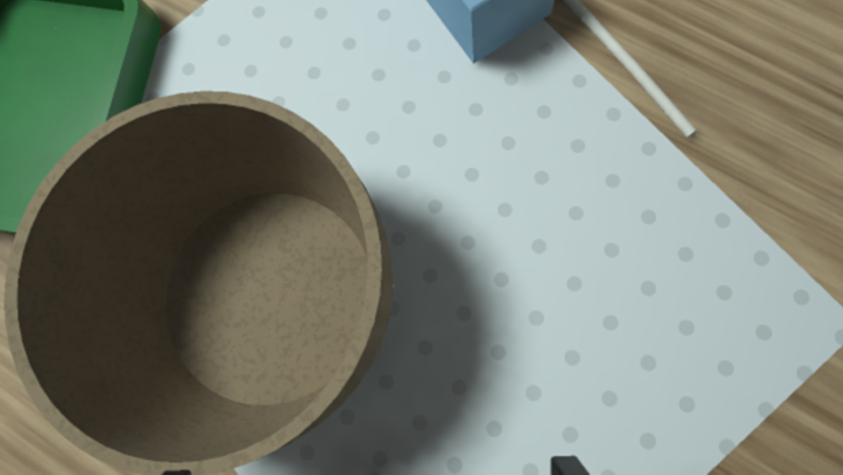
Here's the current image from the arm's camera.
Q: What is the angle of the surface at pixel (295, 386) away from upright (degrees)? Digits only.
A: 90
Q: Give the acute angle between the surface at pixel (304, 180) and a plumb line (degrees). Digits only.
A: 16
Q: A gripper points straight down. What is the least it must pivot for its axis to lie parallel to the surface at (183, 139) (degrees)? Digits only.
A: 4
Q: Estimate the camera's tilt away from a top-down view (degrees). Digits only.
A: 12
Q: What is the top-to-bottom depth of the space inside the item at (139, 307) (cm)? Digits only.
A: 7.3
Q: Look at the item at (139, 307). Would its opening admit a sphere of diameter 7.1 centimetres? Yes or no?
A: Yes
